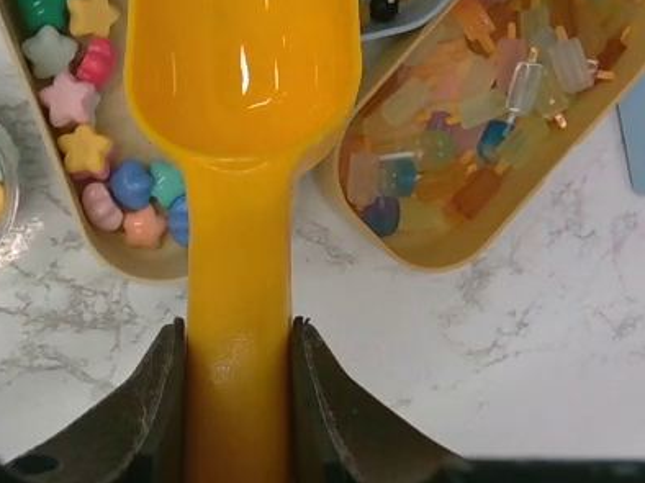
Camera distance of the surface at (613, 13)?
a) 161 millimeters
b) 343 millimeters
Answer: b
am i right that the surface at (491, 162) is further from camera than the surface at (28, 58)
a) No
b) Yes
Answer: b
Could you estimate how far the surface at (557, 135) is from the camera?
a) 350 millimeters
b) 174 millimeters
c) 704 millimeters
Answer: a
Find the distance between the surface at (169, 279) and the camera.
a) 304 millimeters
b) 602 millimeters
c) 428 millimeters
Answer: a
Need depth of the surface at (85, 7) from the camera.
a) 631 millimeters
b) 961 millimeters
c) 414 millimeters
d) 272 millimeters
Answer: d
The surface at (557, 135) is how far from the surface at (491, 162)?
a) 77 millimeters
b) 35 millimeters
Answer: b
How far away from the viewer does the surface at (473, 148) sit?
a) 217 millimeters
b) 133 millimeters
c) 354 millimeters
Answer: c
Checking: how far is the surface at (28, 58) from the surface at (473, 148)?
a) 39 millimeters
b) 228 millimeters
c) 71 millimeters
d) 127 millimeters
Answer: b
